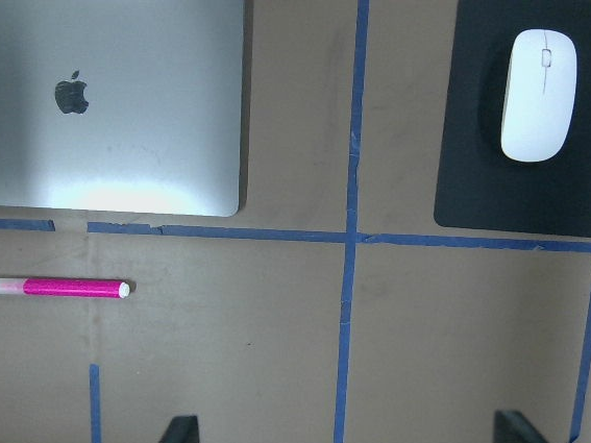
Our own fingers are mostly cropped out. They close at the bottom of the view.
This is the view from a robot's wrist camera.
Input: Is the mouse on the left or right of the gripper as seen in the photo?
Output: Going by the photo, right.
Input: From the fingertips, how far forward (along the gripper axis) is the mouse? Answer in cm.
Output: Approx. 27.4 cm.
